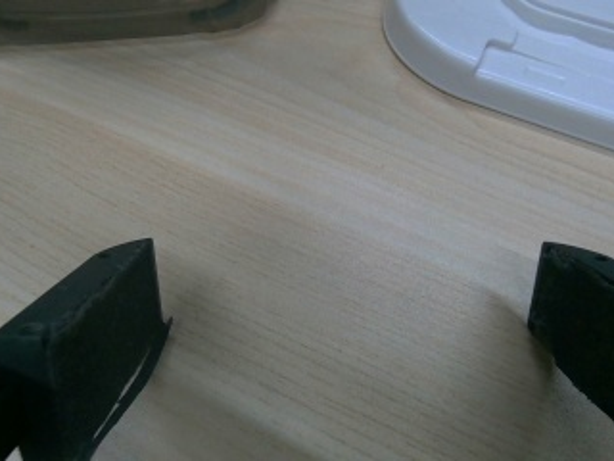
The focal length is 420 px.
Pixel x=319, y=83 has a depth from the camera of 13.9 centimeters.
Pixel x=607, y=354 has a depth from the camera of 7.0 centimeters.
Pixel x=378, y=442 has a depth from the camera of 8.8 centimeters.
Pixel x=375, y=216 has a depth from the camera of 11.5 centimeters.
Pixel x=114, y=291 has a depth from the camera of 6.8 centimeters.
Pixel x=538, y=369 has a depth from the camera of 9.6 centimeters.
